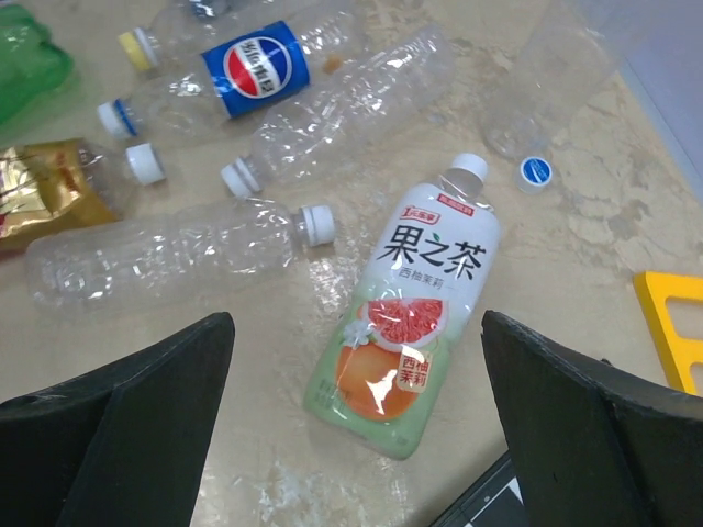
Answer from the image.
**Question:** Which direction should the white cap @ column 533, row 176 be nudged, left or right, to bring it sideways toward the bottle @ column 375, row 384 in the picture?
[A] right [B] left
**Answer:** B

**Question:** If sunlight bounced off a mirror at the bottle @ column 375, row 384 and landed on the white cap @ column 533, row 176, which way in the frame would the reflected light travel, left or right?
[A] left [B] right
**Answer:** B

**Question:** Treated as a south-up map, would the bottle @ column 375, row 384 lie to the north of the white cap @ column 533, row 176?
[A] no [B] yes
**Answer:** B

